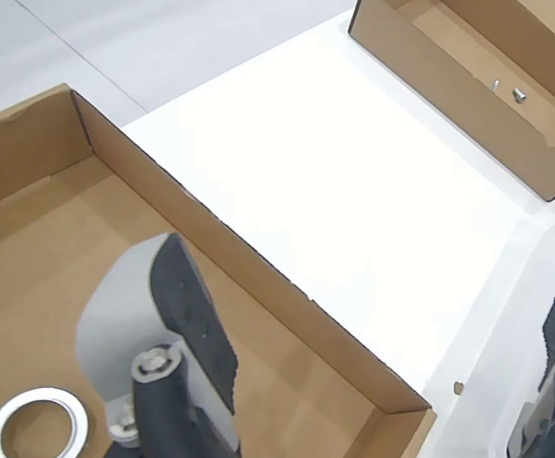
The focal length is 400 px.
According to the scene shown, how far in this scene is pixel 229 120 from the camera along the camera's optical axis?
0.388m

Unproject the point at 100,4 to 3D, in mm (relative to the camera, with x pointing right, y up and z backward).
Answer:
(-520, 666, -1299)

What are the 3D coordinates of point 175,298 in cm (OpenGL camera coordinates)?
(-2.5, -1.8, -10.6)

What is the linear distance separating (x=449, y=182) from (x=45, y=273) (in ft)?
1.207

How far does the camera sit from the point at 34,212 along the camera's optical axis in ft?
1.046

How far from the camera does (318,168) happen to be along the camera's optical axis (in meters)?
0.384

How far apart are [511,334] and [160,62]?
121.2 cm

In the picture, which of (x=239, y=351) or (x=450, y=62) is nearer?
(x=239, y=351)

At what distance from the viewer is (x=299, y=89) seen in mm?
425

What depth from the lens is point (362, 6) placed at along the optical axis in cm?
43.5

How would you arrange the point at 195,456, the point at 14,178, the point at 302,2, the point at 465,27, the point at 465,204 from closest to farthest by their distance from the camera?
1. the point at 195,456
2. the point at 14,178
3. the point at 465,204
4. the point at 465,27
5. the point at 302,2

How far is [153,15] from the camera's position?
1.318 metres

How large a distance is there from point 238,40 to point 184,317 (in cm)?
140.2

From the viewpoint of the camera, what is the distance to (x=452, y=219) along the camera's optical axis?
383 mm

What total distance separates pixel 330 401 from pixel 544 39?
1.816ft

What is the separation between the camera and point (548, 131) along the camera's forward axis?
47.4 centimetres

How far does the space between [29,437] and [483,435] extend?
1.051 feet

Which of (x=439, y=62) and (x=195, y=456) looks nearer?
(x=195, y=456)

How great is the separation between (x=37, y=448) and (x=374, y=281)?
0.844 feet

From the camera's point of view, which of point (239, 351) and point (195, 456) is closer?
point (195, 456)

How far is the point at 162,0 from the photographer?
1.359 meters

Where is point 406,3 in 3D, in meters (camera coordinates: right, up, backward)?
(0.175, 0.315, -0.527)

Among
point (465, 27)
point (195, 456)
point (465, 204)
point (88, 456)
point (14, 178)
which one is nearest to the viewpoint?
point (195, 456)
